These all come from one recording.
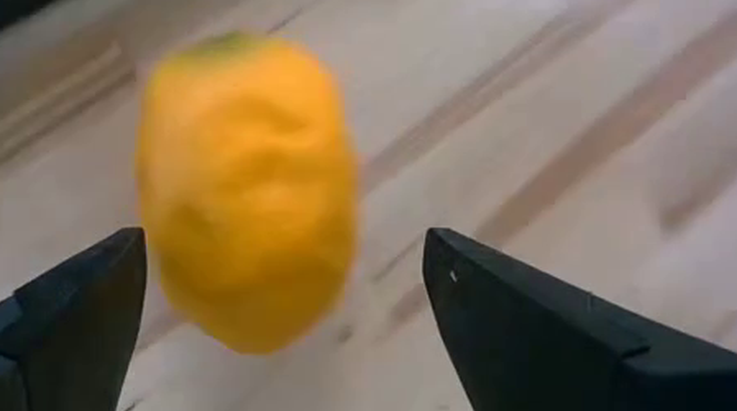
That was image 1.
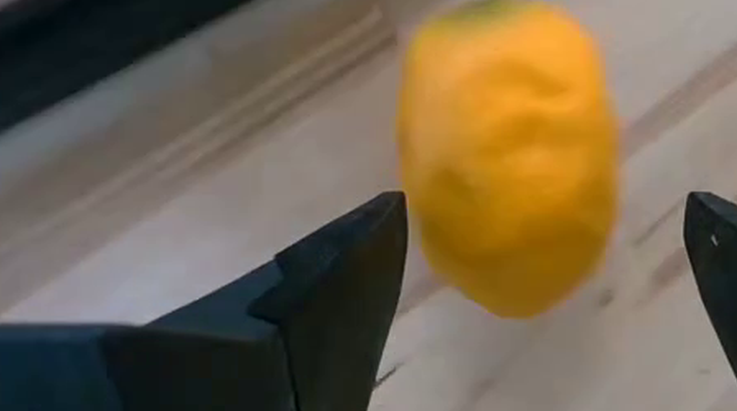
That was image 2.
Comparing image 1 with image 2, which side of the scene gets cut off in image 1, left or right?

Left

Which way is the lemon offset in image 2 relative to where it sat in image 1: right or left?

Right

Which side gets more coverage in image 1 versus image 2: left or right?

Right

